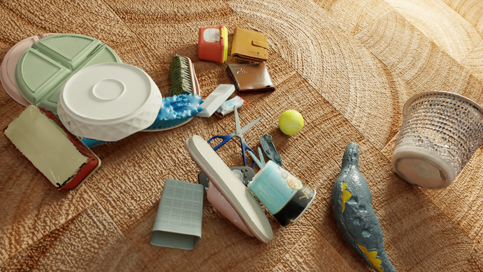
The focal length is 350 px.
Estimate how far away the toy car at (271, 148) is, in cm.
85.1
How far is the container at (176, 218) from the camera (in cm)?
68.2
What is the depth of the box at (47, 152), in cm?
66.6
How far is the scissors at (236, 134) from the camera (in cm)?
84.5
